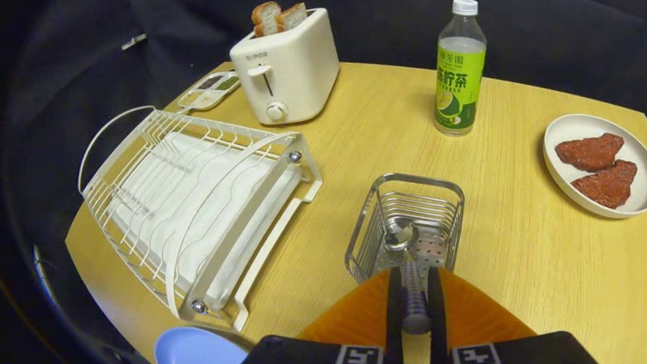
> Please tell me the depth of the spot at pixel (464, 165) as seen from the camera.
Around 31.7cm.
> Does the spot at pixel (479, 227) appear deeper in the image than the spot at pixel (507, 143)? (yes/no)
No
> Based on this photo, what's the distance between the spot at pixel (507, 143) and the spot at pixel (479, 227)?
Around 15.8cm.
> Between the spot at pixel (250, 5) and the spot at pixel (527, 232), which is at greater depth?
The spot at pixel (250, 5).
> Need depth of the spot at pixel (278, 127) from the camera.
Approximately 46.4cm.
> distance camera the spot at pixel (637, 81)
The camera is 29.4cm from the spot at pixel (637, 81).
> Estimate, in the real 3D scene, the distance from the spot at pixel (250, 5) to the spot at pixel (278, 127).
About 46.9cm, straight-line.
